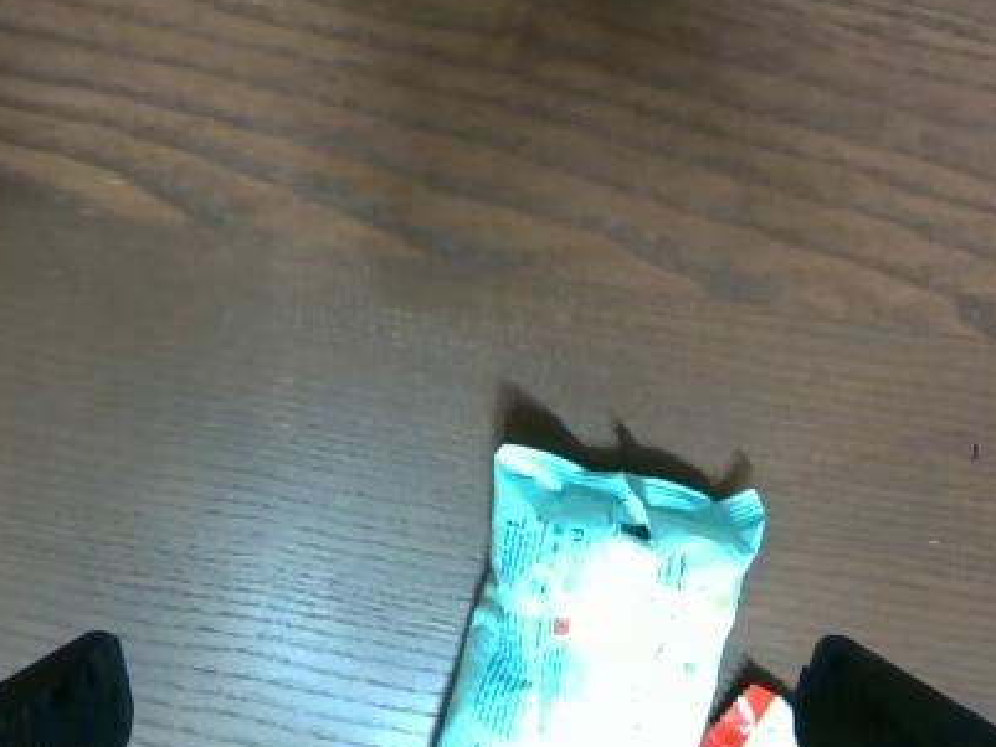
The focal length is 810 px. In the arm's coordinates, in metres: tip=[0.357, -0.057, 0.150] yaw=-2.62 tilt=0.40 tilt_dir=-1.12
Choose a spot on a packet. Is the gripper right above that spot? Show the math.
Packet: pixel (619, 552)
Spot straight below the gripper: (437, 474)
Gap right in the picture ≈ 0.052 m
Gap up in the picture ≈ -0.018 m
Picture right, in the arm's axes = (cos(yaw), sin(yaw)) = (cos(-2.62), sin(-2.62)) = (-0.867, -0.498)
Picture up, in the arm's axes = (-sin(yaw), cos(yaw)) = (0.498, -0.867)
Move = gap right × picture right + gap up × picture up = 0.052 × (-0.867, -0.498) + (-0.018) × (0.498, -0.867) = (-0.054, -0.010) m
Target = tip + move = (0.357, -0.057) + (-0.054, -0.010) = (0.303, -0.067) m
Length of the move = √((-0.054)² + (-0.010)²) = 0.055 m
Lined up (within 0.02 m)? 0.055 ≥ 0.02, so no
